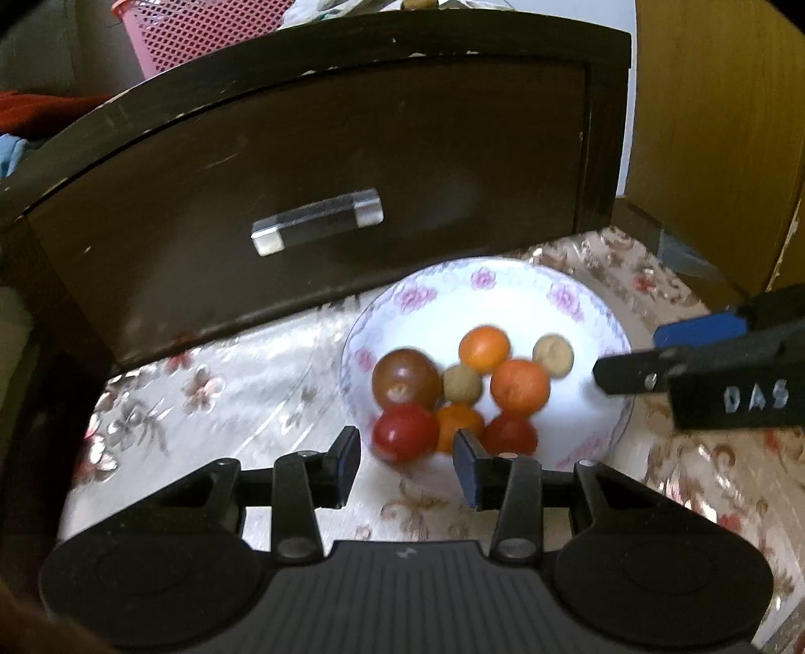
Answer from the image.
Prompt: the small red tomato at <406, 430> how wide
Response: Maybe 3.4cm.

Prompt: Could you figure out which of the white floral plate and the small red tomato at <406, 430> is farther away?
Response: The white floral plate is further away.

